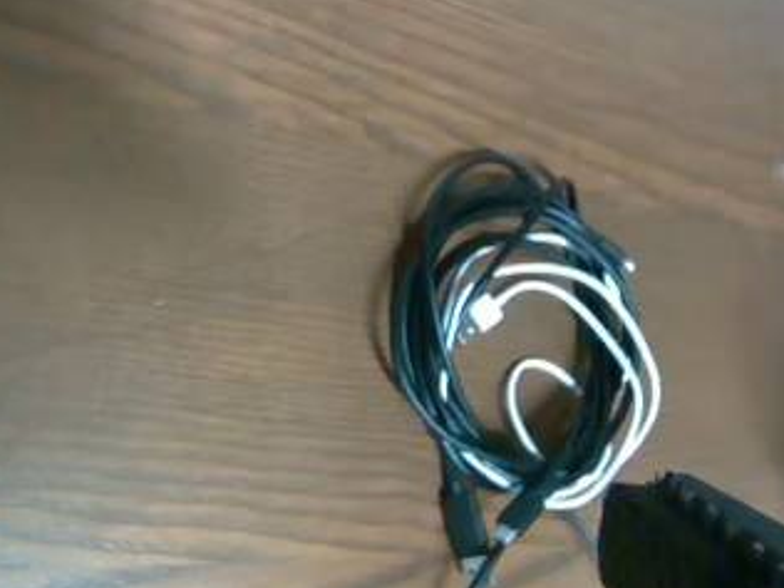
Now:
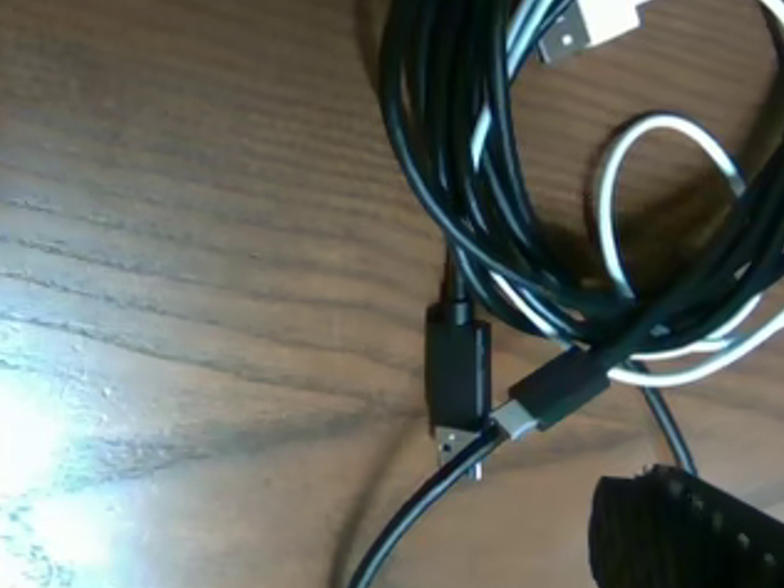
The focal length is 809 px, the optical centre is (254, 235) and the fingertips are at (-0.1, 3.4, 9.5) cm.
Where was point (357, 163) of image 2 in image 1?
[387, 414]
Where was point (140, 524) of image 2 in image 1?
out of view
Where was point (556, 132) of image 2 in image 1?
[476, 379]
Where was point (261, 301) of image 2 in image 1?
[353, 500]
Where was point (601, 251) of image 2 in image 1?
[519, 438]
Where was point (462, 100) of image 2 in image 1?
[429, 364]
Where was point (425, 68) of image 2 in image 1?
[409, 355]
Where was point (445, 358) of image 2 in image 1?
[455, 515]
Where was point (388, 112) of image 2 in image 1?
[397, 381]
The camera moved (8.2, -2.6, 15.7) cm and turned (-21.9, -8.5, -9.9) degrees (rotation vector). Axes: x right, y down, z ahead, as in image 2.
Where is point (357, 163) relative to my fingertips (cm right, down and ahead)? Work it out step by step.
In image 1: (387, 414)
Lens distortion: small
Corrected for the turn = (387, 414) rotated by (21.9, 8.5, 9.9) degrees = (505, 134)
Parallax in x = 505 − 357 = 148 px
Pixels from centre = 505 − 254 = 251 px
Depth = (focal length × move right − pixels from centre × move ahead) ÷ parallax = (809 × 8.2 − 251 × 15.7) ÷ 148 = (6633.8 − 3940.7) ÷ 148 = 2693.1 ÷ 148 = 18.2 cm
Right of the camera = (x − centre x) × depth ÷ focal length = (357 − 254) × 18.2 ÷ 809 = 2.3 cm
Down from the camera = (y − centre y) × depth ÷ focal length = (163 − 235) × 18.2 ÷ 809 = -1.6 cm
From the fingertips = (right, down, depth) − fingertips = (2.3, -1.6, 18.2) − (-0.1, 3.4, 9.5) = (2.4, -5.0, 8.7) cm
Would the fingertips close on that exact spot? no
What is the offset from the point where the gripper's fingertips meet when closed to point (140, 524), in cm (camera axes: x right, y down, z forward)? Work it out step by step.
In image 1: out of view, so can't triangulate
Depth by eye ≈ 19.5 cm
Right of the camera = (x − centre x) × depth ÷ focal length = (140 − 254) × 19.5 ÷ 809 = -2.7 cm
Down from the camera = (y − centre y) × depth ÷ focal length = (524 − 235) × 19.5 ÷ 809 = 7.0 cm
From the fingertips = (right, down, depth) − fingertips = (-2.7, 7.0, 19.5) − (-0.1, 3.4, 9.5) = (-2.6, 3.6, 10.0) cm
Would the fingertips close on that exact spot? no
